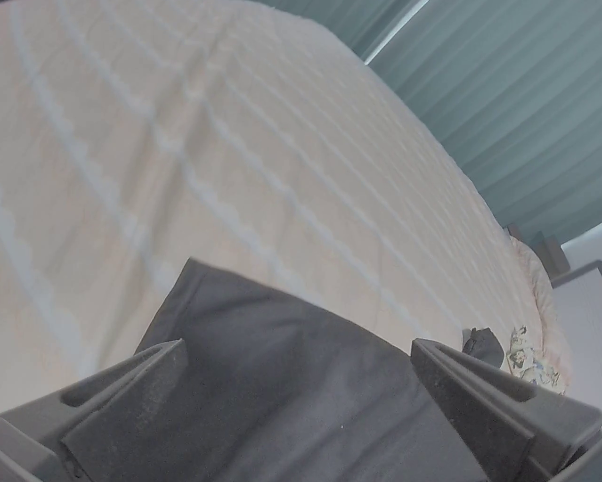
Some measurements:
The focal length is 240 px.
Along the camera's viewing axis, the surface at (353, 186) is 34.9 cm out.
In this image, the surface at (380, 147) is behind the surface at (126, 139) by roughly 31.3 cm.
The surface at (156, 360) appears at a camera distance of 7.3 cm.
